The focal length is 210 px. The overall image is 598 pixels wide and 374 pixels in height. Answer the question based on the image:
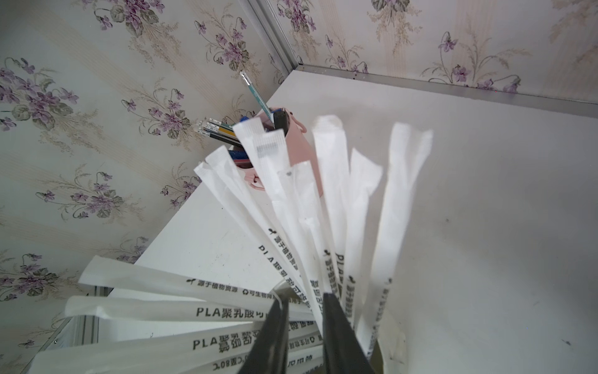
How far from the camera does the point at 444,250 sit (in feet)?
0.71

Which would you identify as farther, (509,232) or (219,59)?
(219,59)

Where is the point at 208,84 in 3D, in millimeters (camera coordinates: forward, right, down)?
(511, -226, -229)

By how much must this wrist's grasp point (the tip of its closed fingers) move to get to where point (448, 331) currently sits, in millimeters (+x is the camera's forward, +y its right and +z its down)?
(93, 132, 71)

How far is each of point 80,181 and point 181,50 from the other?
33.6 centimetres

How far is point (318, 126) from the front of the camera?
9.0 centimetres

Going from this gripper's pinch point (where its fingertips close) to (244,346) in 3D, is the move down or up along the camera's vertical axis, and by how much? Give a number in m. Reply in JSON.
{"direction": "down", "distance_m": 0.046}

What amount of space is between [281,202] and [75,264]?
0.67 metres

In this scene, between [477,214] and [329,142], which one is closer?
[329,142]

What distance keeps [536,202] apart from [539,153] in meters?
0.05

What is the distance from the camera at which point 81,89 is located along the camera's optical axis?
389mm

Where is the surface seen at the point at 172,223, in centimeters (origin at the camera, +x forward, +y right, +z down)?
(49.1, -30.3, 8.3)

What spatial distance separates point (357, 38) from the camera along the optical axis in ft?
1.27

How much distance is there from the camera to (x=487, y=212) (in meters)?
0.21

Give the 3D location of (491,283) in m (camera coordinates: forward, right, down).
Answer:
(0.189, 0.172, 0.082)

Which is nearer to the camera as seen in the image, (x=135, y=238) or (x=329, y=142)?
(x=329, y=142)

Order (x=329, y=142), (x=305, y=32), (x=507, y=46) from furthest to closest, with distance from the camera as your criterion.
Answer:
1. (x=305, y=32)
2. (x=507, y=46)
3. (x=329, y=142)

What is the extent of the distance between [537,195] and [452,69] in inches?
7.89

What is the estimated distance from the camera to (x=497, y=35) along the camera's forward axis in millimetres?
246

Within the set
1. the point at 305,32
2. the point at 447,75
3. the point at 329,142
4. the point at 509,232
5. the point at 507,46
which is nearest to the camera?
the point at 329,142

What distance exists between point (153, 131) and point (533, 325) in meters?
0.65

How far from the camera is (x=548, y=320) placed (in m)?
0.16

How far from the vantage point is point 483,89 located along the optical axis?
0.965ft

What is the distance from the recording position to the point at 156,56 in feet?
1.42

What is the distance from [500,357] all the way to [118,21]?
0.68 m

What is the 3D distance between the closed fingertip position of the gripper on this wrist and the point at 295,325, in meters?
0.08

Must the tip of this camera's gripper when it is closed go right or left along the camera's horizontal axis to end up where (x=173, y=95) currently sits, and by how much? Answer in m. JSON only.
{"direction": "left", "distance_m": 0.292}
